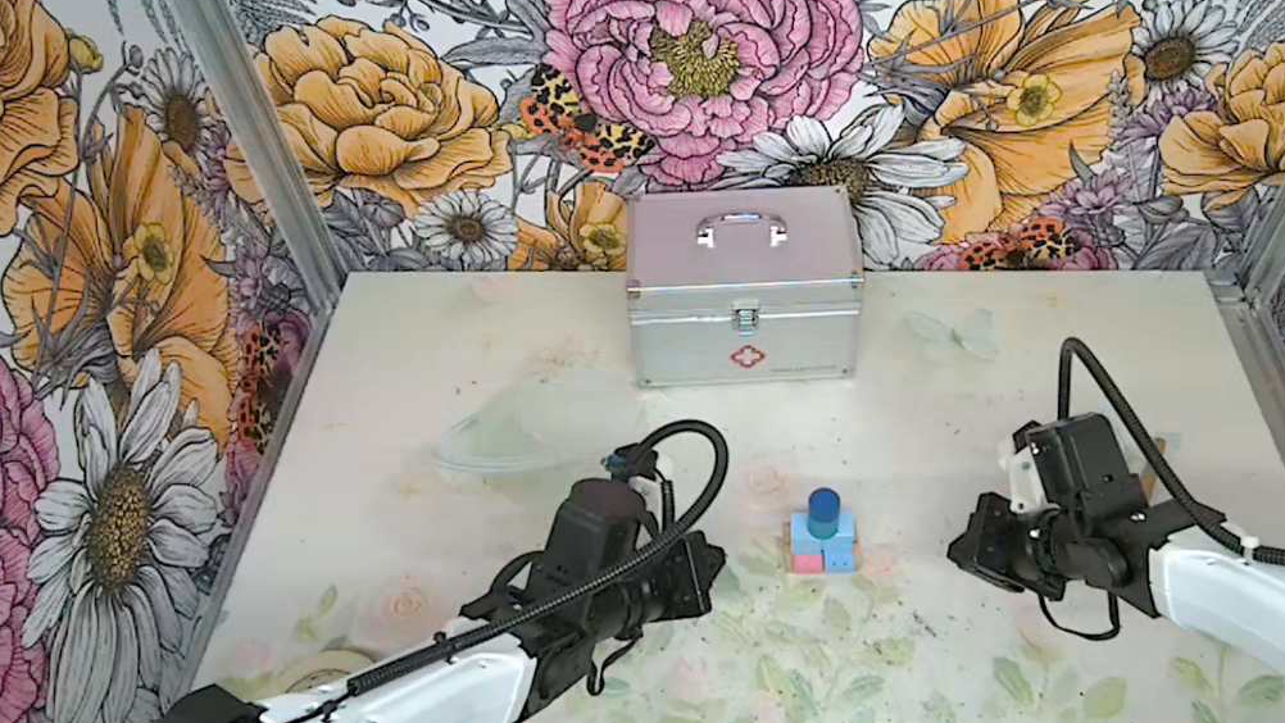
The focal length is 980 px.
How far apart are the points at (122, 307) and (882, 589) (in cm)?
74.2
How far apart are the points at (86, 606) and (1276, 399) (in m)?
1.235
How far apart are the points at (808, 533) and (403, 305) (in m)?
0.602
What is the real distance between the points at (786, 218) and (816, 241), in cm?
4.6
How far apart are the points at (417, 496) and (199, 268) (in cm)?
31.5
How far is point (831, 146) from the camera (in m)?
1.124
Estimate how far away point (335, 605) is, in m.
0.945
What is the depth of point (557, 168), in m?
1.141
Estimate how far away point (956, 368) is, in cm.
114.3
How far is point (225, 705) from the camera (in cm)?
46.6
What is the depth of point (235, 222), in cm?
104.3
